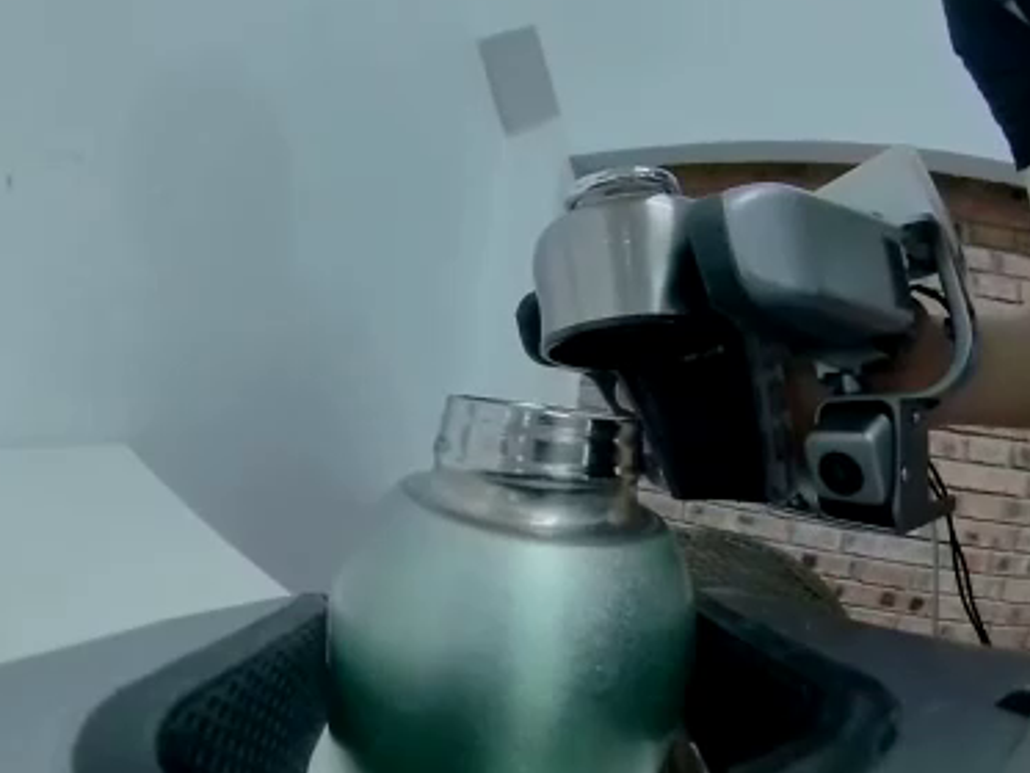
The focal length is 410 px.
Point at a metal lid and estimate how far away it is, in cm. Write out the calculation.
Pixel: (487, 434)
Endpoints: (439, 430), (639, 454)
Span in pixels = √((639 - 439)² + (454 - 430)²) = 201 px
Real span ≈ 3.9 cm
Distance = focal length × real span / span in pixels = 410 × 3.9 / 201 = 8.0 cm
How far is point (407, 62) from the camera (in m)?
0.621
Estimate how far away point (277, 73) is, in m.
0.438
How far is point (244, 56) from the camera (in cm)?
39.4
